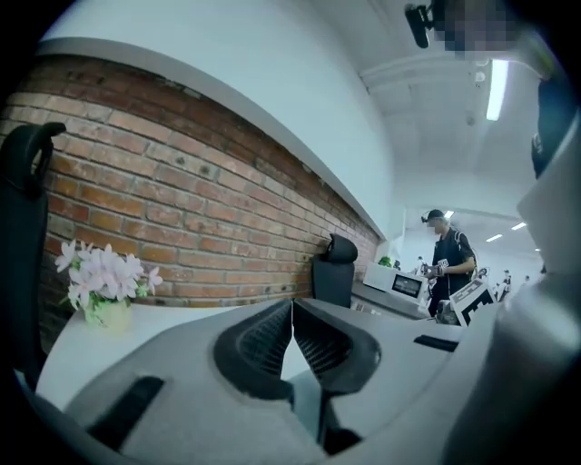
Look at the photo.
closer to viewer the surface at (272, 232) vs the surface at (371, 245) ... The surface at (272, 232).
distance between the surface at (325, 211) and the surface at (288, 253) ... 393 millimetres.
the surface at (357, 163) camera depth ... 841 millimetres.
sensor-to-surface at (288, 253) distance ... 702 millimetres.
distance from camera to the surface at (221, 266) ... 477 millimetres.
camera depth of the surface at (325, 211) ... 882 millimetres.
